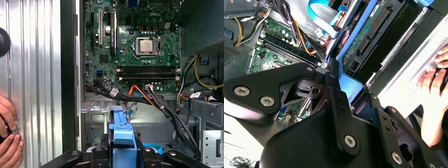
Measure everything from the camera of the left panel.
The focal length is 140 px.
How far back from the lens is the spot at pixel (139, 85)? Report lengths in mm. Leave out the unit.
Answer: 345
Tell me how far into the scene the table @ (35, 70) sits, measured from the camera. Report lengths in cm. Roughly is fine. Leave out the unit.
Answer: 38
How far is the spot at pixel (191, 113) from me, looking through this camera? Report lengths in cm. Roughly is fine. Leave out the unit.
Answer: 30
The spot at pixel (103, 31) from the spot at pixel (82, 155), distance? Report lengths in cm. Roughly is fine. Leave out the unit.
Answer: 31
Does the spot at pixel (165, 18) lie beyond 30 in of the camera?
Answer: No.
